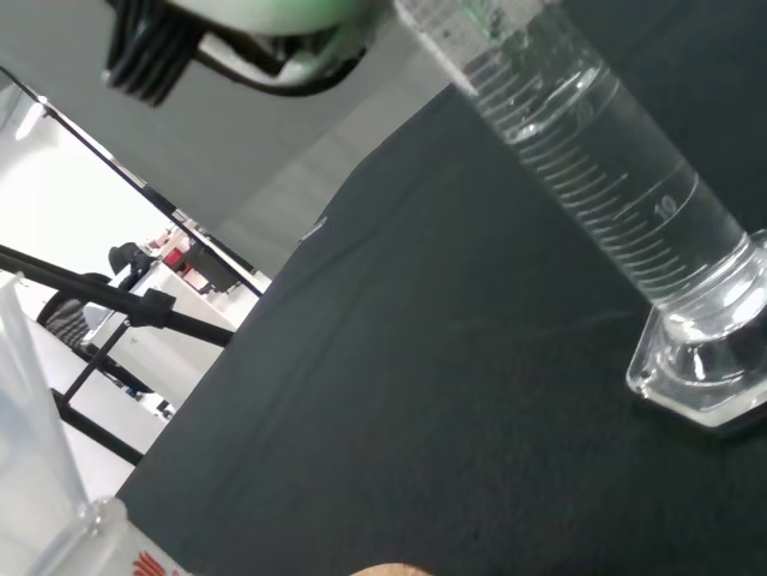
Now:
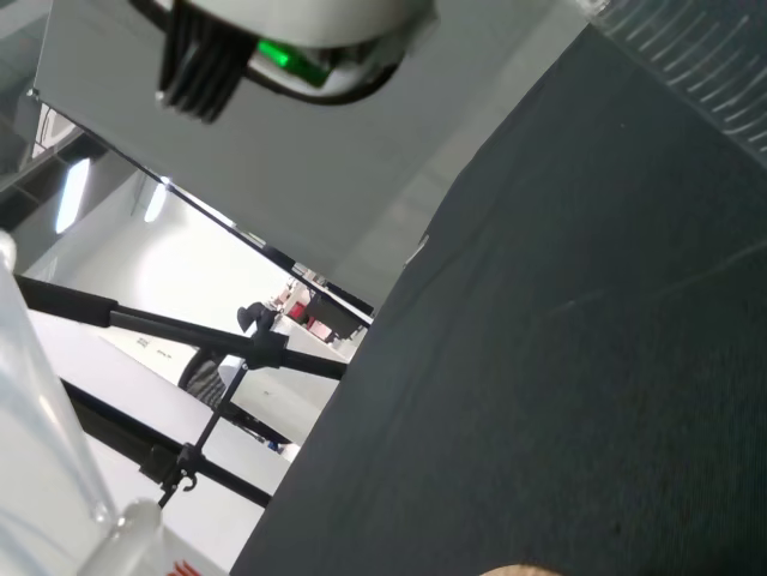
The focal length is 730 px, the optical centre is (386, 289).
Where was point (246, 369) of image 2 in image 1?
[128, 325]
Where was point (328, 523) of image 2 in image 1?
[206, 493]
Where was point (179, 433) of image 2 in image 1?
hidden
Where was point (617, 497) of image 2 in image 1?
[479, 508]
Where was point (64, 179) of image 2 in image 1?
out of view
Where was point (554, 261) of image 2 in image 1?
[447, 279]
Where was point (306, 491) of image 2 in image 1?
[182, 457]
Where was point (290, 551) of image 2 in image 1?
[163, 514]
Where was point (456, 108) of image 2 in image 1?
[364, 84]
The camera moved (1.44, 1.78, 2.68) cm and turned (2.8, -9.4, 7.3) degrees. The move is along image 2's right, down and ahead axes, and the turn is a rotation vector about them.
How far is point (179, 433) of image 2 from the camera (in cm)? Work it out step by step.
Match in image 1: hidden, so can't triangulate
Depth by eye ≈ 251.1 cm
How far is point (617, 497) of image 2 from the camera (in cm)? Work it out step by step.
Match in image 1: (479, 508)
Lens distortion: small
Without the rotation = (479, 508) rotated by (-2.8, 9.4, -7.3) degrees = (638, 535)
Shift in y = 535 − 497 = 38 px
Pixels from centre = 535 − 289 = 246 px
Depth = (focal length × move down − pixels from centre × move ahead) ÷ shift = (730 × 1.78 − 246 × 2.68) ÷ 38 = (1299.4 − 659.28) ÷ 38 = 640.12 ÷ 38 = 16.8 cm
